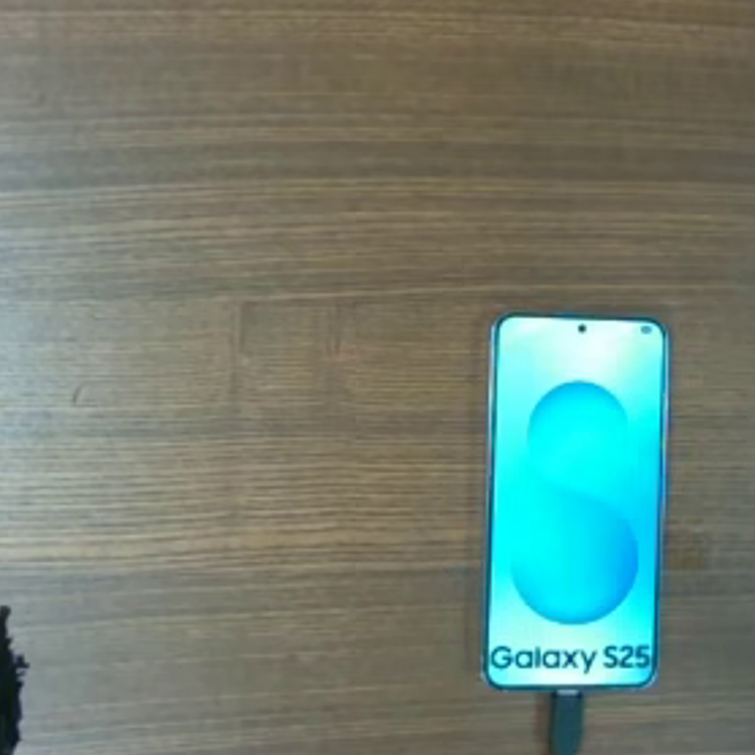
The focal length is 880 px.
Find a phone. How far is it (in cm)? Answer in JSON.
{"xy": [579, 365], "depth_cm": 34.7}
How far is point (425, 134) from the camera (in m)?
0.349
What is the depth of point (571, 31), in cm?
35.8
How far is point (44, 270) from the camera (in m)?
0.330
